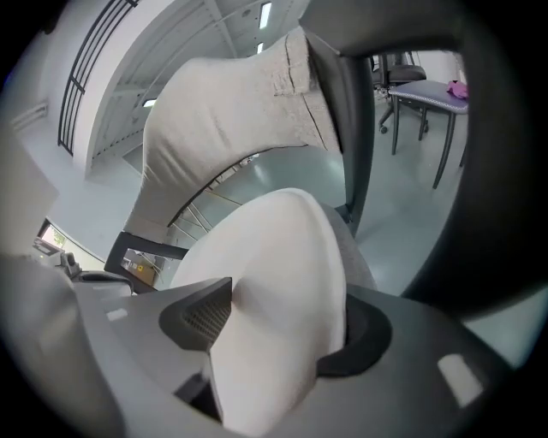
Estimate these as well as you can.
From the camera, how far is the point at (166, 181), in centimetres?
27.6
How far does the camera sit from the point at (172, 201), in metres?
0.296
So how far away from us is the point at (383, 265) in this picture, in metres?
0.408
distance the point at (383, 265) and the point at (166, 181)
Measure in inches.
30.9
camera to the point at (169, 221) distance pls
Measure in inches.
11.9
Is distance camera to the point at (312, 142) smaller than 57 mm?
Nope
